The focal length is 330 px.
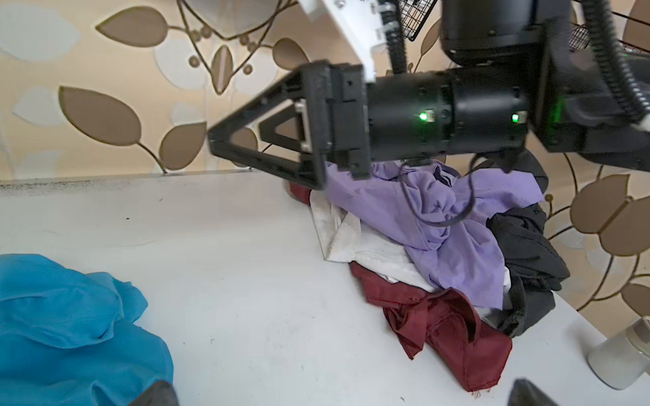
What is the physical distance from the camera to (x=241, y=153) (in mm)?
224

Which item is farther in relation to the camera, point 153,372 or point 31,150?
point 31,150

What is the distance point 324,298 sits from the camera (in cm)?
48.0

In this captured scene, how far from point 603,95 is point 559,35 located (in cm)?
4.3

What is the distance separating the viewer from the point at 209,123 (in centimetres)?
60.7

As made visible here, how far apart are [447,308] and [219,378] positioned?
0.310m

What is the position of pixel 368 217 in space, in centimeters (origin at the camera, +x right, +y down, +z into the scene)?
(7.9, 2.4, 59.1)

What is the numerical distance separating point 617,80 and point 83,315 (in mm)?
391

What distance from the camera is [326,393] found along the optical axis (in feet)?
1.231

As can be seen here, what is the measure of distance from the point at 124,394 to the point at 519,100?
13.53 inches

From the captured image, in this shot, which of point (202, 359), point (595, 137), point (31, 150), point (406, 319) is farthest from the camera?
point (31, 150)

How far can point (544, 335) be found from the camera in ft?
1.824

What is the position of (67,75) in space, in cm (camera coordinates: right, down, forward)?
(-33.8, -15.7, 46.3)

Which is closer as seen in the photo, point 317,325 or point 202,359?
point 202,359

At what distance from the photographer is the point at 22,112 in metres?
0.462

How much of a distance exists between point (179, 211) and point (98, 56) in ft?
0.721

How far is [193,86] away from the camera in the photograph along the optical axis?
21.94 inches

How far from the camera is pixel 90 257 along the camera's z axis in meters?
0.422

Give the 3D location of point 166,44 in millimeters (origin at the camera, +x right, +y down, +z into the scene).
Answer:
(-228, -215, 502)

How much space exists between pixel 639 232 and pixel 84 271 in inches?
35.67

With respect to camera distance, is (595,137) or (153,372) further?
(153,372)

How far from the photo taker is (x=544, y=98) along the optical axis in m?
0.207

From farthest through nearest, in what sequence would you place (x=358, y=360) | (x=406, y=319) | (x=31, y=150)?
(x=31, y=150) > (x=406, y=319) > (x=358, y=360)
